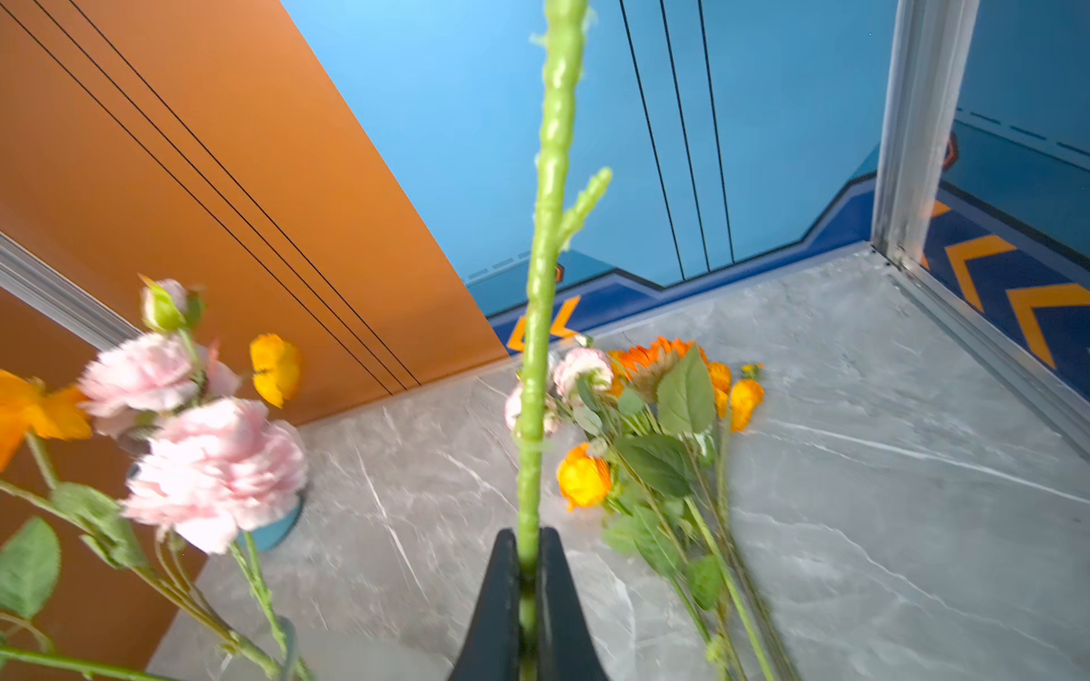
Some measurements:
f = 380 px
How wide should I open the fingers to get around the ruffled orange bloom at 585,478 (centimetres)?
About 5.7 centimeters, judging by the image.
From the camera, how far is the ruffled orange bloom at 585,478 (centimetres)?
The depth is 41.7 centimeters.
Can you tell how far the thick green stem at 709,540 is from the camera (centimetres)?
It's about 33.5 centimeters away.
